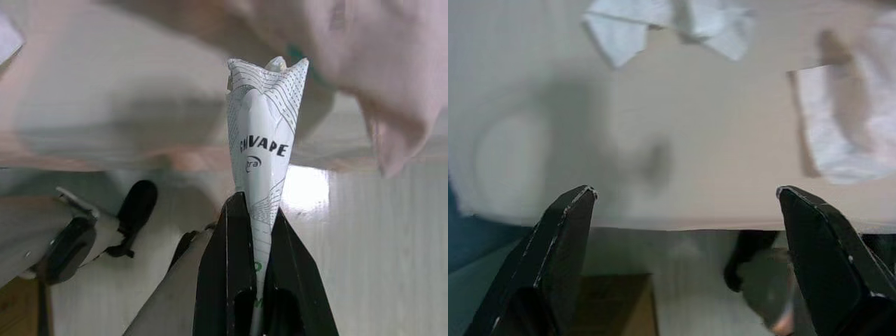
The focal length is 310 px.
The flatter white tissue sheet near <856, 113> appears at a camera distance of 0.235 m.
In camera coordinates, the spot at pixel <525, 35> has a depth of 0.315 m.
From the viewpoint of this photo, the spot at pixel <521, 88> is 0.316 m away.
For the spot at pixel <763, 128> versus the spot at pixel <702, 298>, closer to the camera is the spot at pixel <763, 128>.
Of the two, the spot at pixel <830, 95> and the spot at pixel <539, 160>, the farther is the spot at pixel <539, 160>.
